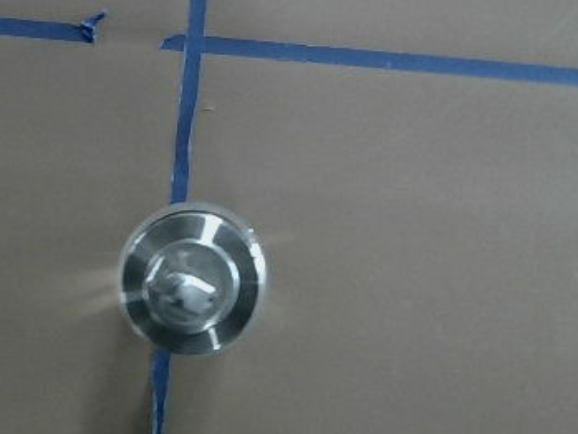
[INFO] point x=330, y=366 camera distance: 448 mm
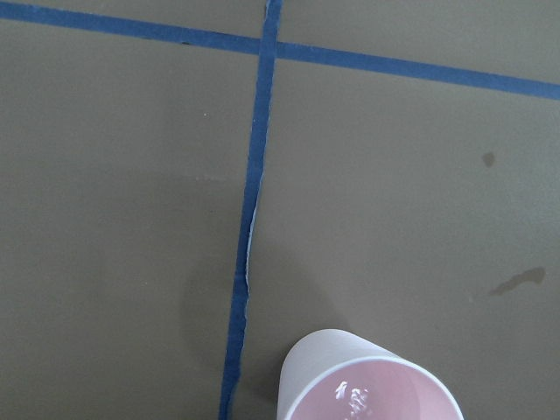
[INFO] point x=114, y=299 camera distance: 230 mm
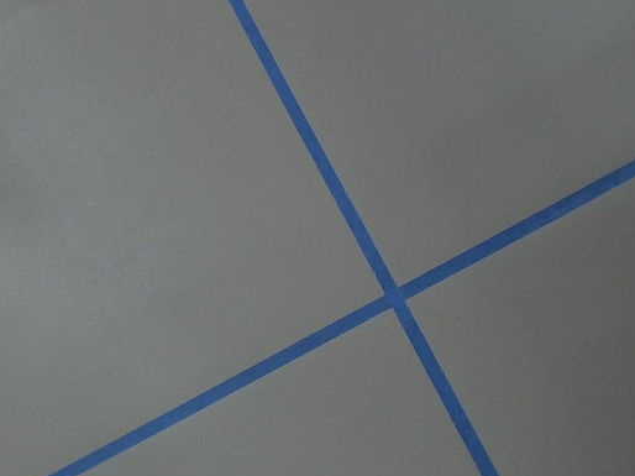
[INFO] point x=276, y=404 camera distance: 405 mm
